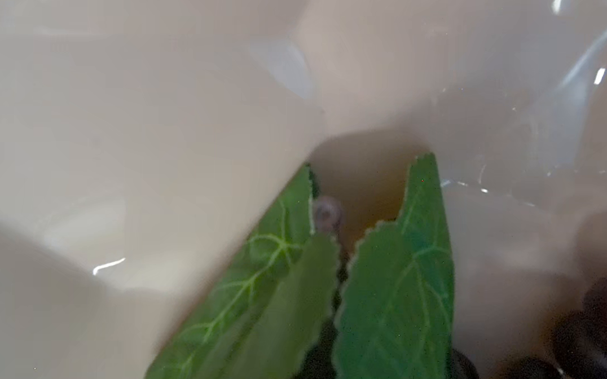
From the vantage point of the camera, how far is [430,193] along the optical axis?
7.9 centimetres

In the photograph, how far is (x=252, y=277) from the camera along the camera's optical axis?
0.090 metres

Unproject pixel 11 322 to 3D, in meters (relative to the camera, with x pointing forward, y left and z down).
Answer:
(0.104, 0.063, 0.027)

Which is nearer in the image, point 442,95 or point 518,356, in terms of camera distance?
point 442,95

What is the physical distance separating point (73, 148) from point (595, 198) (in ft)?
0.407

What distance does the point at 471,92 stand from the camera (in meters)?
0.077

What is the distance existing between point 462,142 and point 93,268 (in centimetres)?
9.4

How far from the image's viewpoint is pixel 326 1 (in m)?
0.074

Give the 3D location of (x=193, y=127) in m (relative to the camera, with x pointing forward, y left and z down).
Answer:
(0.092, 0.024, -0.013)

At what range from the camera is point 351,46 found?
76 millimetres

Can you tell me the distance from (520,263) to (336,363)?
0.204 feet

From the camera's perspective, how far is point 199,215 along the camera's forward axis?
0.101 m

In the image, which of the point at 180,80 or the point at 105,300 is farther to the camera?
the point at 105,300

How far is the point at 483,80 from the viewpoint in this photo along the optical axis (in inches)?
2.96

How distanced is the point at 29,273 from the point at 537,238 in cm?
12.4

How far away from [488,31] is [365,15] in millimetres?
25

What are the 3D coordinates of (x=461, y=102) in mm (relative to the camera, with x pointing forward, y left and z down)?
(79, -35, -18)

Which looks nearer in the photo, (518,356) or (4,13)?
(4,13)

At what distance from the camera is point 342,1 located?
0.238ft

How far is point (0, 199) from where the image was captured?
0.333ft
